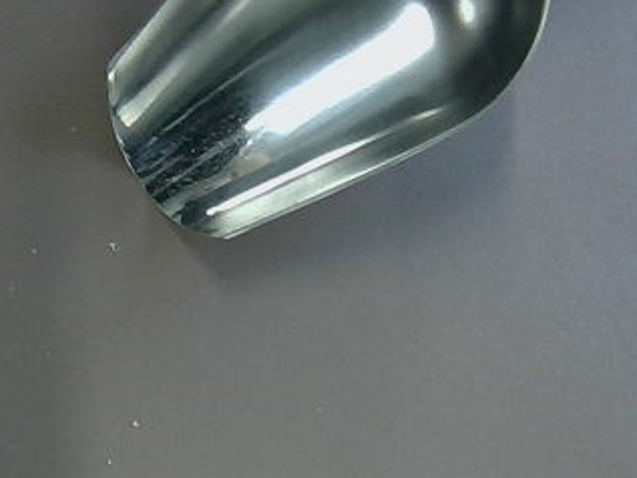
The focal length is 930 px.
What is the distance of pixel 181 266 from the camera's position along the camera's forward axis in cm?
32.7

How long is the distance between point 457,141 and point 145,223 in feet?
0.374

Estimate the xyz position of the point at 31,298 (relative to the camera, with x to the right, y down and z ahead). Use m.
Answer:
(-0.101, 0.021, 0.320)

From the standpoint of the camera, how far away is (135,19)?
331 millimetres

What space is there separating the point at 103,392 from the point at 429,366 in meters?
0.116

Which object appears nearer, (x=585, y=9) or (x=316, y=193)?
(x=316, y=193)

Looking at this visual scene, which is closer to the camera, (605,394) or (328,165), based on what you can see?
(328,165)

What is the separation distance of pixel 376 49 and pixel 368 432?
5.18 inches

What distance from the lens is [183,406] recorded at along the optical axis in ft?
1.060

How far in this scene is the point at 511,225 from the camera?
0.340m

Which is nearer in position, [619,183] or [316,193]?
[316,193]

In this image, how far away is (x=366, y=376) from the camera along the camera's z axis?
33.1 centimetres

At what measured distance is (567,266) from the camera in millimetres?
341

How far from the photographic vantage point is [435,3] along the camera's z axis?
31.5 centimetres

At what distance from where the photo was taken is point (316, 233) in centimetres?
33.2

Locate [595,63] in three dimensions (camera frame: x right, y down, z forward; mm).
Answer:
(97, -61, 347)

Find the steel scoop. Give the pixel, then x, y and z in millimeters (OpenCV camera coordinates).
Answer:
(334, 35), at (5, -66, 313)
